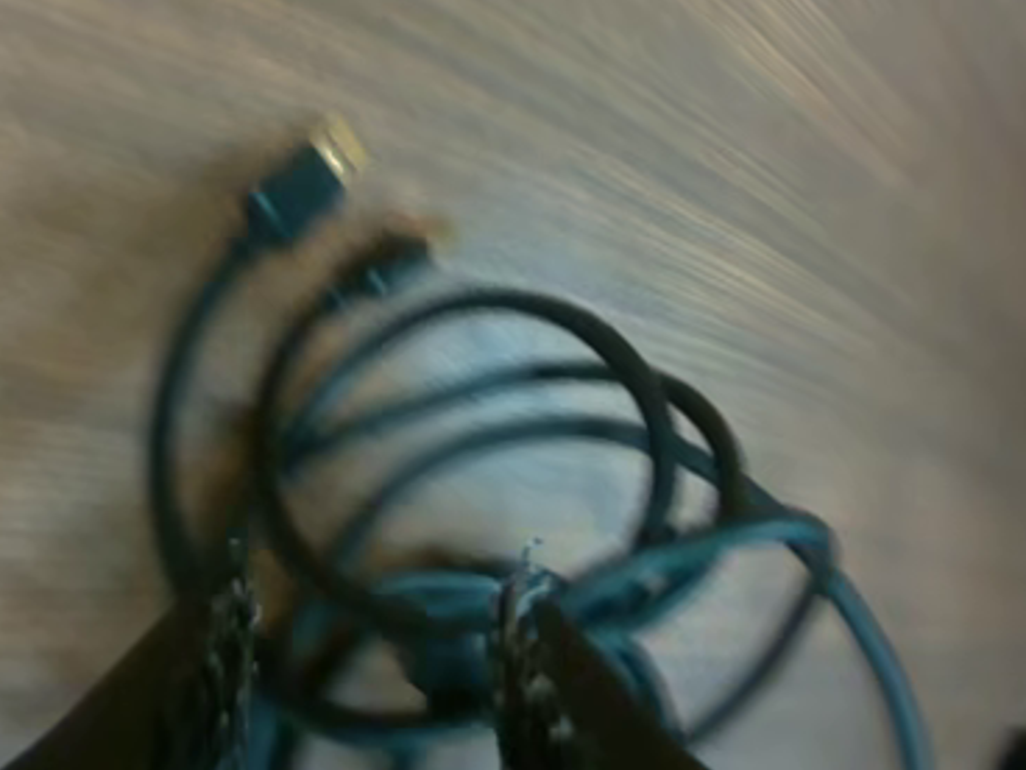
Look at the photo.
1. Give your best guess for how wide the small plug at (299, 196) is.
1.4 cm.
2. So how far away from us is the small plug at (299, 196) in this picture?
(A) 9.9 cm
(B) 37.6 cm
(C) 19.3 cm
C
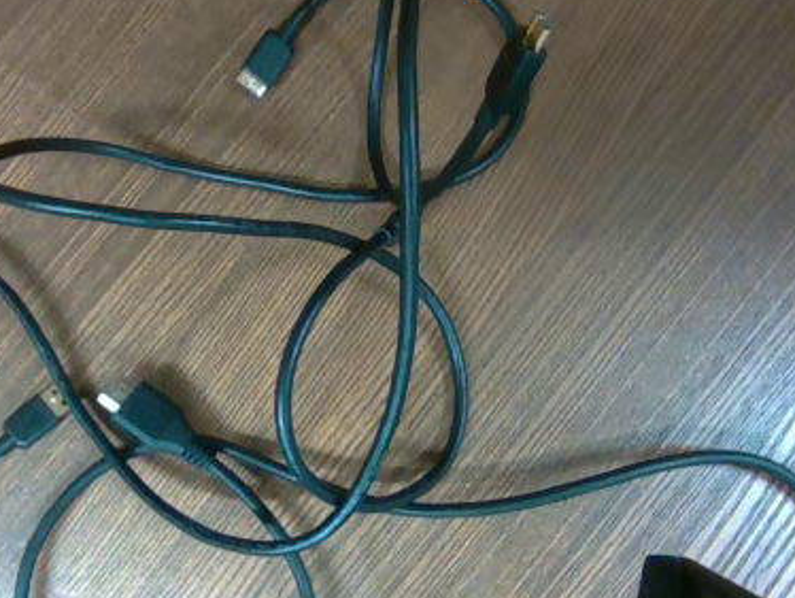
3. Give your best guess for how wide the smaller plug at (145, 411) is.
2.2 cm.
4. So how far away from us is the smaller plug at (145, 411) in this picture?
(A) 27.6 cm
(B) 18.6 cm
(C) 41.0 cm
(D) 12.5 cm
A
